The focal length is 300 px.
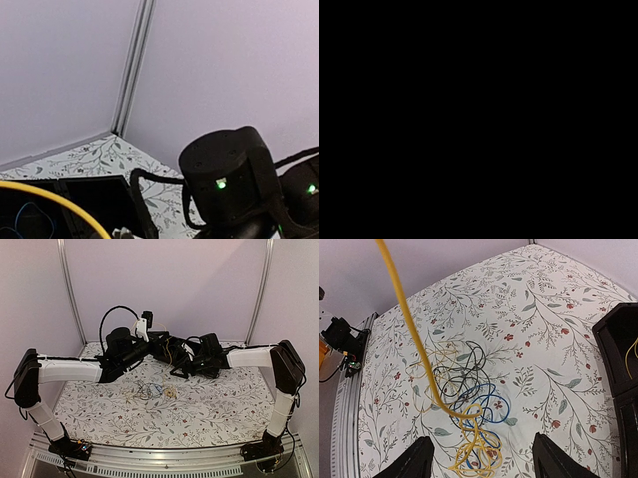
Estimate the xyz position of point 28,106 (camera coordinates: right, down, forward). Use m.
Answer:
(-0.273, -0.025, 0.587)

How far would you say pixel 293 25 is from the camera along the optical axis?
1.914 feet

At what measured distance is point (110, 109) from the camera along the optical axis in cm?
84.4

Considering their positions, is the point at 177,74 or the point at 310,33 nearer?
the point at 310,33

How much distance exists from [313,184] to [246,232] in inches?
2.83

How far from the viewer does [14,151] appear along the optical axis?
1.987 feet

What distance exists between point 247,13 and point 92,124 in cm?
48.8

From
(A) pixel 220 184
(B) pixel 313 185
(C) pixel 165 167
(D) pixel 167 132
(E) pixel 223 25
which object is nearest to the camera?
(A) pixel 220 184

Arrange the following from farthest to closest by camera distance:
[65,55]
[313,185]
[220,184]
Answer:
1. [65,55]
2. [313,185]
3. [220,184]

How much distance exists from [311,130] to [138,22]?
50.6cm

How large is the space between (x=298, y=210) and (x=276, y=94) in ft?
1.463

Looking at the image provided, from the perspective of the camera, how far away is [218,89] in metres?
0.710

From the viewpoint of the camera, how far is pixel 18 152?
0.616 meters

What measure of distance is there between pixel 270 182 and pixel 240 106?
48.4cm

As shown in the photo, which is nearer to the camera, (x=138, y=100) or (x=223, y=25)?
(x=223, y=25)

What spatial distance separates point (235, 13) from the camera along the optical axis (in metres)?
0.645

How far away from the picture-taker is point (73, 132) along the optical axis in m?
0.750

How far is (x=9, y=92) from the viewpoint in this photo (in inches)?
20.89

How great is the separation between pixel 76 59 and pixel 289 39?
0.474 meters

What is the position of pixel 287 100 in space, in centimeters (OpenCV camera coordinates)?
(28.4, -3.6, 62.6)

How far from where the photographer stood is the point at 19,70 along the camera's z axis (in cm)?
52.9

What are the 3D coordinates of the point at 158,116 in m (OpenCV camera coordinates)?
(-0.004, -0.007, 0.821)

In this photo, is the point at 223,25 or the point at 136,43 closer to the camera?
the point at 223,25
